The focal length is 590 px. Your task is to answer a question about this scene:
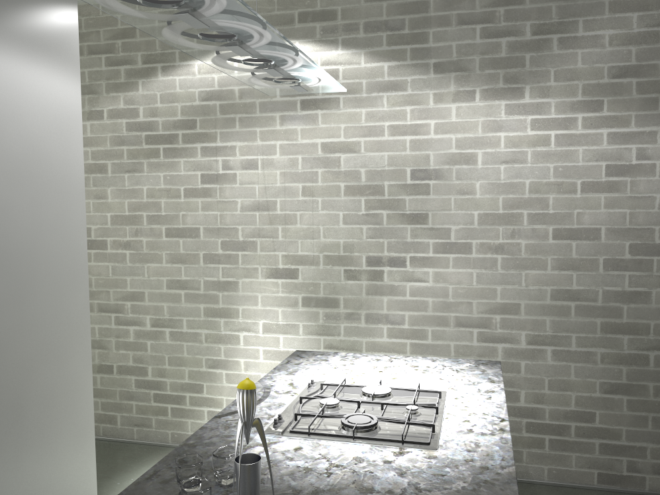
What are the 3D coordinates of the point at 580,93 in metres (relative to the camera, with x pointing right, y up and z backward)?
(1.38, 0.85, -3.23)

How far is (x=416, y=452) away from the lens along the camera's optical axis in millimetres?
1568

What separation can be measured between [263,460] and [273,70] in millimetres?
1091

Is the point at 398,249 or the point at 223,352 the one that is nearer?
the point at 398,249

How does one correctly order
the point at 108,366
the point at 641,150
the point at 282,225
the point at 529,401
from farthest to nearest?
1. the point at 108,366
2. the point at 282,225
3. the point at 529,401
4. the point at 641,150

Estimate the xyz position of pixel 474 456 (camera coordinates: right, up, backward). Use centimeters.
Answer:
(38, -55, -154)

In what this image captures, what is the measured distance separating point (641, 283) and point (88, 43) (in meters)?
3.76

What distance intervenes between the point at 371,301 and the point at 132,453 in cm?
190

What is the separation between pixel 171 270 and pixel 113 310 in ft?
1.76

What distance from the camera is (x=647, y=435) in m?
3.27

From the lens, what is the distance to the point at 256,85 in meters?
1.95

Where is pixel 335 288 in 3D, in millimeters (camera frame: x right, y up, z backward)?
(33, -254, -3655)

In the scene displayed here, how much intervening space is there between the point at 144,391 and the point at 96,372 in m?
0.39

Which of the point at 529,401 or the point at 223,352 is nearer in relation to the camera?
the point at 529,401

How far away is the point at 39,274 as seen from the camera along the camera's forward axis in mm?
2493

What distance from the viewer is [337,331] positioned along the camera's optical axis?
3.67 metres

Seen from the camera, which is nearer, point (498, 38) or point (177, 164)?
point (498, 38)

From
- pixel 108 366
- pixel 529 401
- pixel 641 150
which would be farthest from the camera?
pixel 108 366

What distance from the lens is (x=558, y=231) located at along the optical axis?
3.31m

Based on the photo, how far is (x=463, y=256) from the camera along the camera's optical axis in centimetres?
345

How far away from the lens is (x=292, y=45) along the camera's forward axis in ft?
4.82

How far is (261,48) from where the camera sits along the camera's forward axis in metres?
1.49

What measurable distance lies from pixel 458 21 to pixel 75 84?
2.09m
